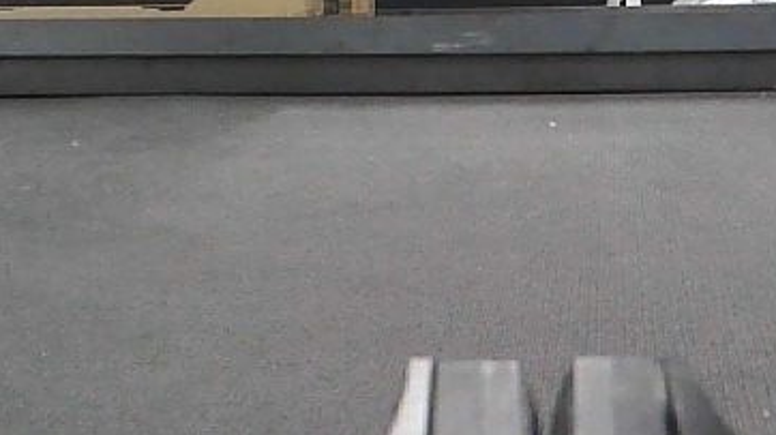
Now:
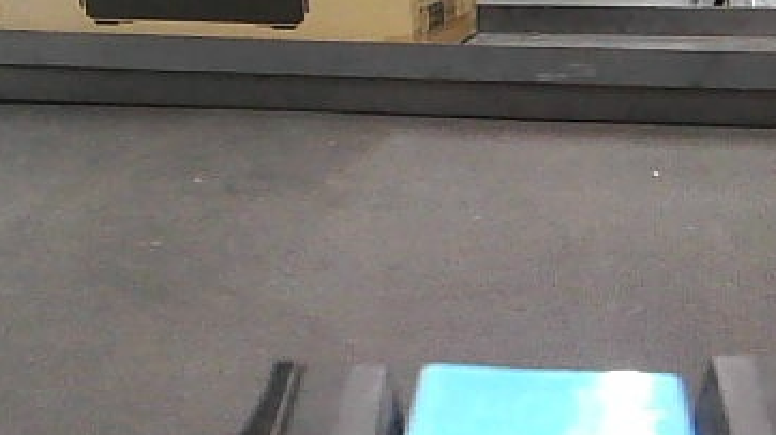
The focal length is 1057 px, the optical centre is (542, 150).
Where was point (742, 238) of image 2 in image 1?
[638, 163]
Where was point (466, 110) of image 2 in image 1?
[361, 87]
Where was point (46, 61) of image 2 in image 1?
out of view
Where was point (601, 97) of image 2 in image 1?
[497, 67]
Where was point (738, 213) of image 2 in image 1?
[634, 147]
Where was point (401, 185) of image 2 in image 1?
[292, 140]
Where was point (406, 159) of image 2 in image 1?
[297, 124]
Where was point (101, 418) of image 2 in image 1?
out of view
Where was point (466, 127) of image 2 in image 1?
[361, 101]
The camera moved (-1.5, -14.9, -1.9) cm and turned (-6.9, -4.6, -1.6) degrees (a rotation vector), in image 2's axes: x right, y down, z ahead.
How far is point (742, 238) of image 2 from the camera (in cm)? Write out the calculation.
Same point in image 1: (638, 163)
Lens distortion: small
Corrected for the turn = (638, 163) rotated by (6.9, 4.6, 1.6) degrees = (727, 39)
Disparity in y = 39 - 238 = -199 px
Pixels from centre = 39 - 150 = -111 px
Depth = (focal length * move down - pixels from centre * move ahead) / disparity = (1057 * (-14.9) - (-111) * (-1.9)) / (-199) = (-15749.3 - 210.9) / (-199) = -15960.2 / (-199) = 80.2 cm
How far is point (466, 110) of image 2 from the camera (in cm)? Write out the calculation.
Same point in image 1: (361, 87)
Lens distortion: small
Corrected for the turn = (361, 87) rotated by (6.9, 4.6, 1.6) degrees = (449, -45)
Disparity in y = -45 - 110 = -155 px
Pixels from centre = -45 - 150 = -195 px
Depth = (focal length * move down - pixels from centre * move ahead) / disparity = (1057 * (-14.9) - (-195) * (-1.9)) / (-155) = (-15749.3 - 370.5) / (-155) = -16119.8 / (-155) = 104.0 cm
